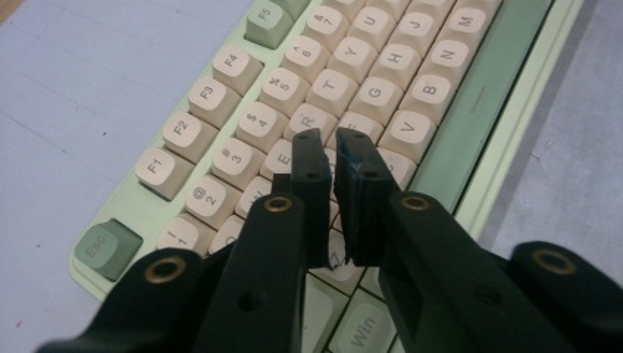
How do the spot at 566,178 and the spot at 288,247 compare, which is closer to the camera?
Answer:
the spot at 288,247
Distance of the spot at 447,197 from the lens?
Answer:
roughly 113mm
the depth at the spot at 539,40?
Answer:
roughly 134mm
